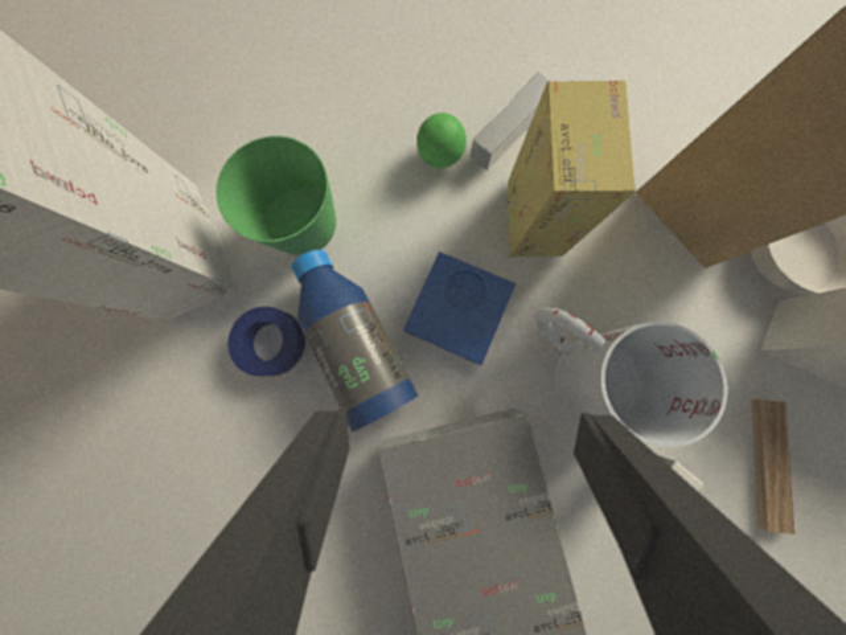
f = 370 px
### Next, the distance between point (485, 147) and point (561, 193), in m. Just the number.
0.127

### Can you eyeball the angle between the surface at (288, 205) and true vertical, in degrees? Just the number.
90

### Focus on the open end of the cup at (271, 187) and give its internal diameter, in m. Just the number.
0.079

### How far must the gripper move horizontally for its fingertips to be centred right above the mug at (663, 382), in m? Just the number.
0.127

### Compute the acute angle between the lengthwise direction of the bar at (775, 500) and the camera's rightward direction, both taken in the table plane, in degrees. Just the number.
86

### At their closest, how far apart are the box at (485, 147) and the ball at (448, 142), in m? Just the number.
0.005

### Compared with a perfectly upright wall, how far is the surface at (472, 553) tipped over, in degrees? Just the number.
90

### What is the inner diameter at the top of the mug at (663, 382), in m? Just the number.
0.068

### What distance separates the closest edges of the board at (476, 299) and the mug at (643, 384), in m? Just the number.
0.029

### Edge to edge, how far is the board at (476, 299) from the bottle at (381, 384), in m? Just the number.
0.015

